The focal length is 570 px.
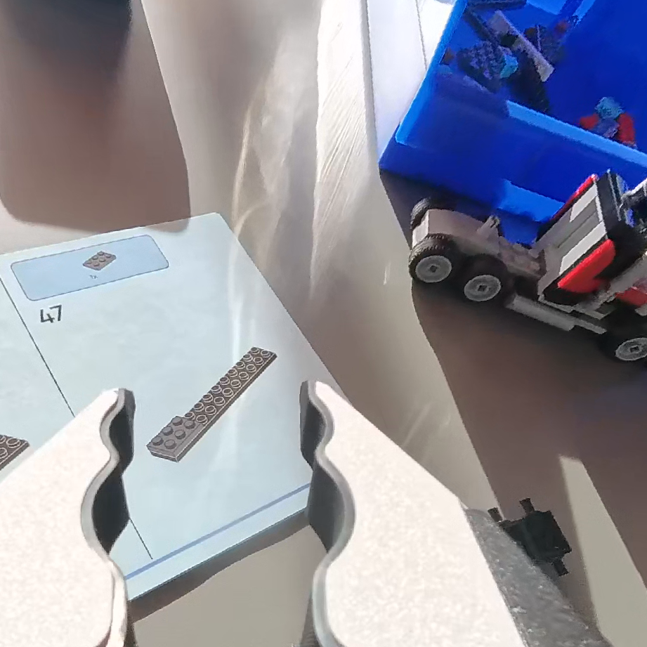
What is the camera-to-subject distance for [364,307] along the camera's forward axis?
9.92 inches

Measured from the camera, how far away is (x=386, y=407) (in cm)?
22.3

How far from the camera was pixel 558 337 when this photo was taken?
11.67 inches

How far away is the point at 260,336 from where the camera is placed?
0.22m

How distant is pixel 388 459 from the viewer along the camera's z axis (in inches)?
4.19

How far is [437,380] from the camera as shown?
243 mm

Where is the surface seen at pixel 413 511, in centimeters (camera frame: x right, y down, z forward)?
(1.5, 3.1, 9.3)

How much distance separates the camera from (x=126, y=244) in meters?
0.22

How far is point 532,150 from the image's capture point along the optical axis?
11.79 inches

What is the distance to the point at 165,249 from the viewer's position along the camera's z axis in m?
0.23

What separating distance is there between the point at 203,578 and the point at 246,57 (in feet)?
0.91

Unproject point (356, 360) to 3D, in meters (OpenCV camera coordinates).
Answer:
(0.012, 0.016, 0.231)

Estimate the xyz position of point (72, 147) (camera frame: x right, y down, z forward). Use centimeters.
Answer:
(-10.3, -7.0, 23.8)
